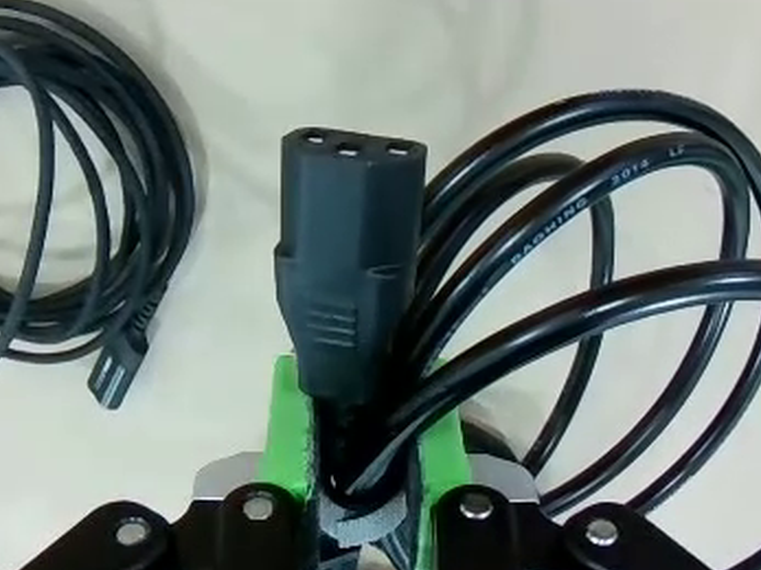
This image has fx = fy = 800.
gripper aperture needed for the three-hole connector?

I'd estimate 22 mm.

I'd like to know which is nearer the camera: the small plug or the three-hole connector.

the three-hole connector

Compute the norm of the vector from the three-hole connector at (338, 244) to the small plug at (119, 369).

It's about 198 mm.

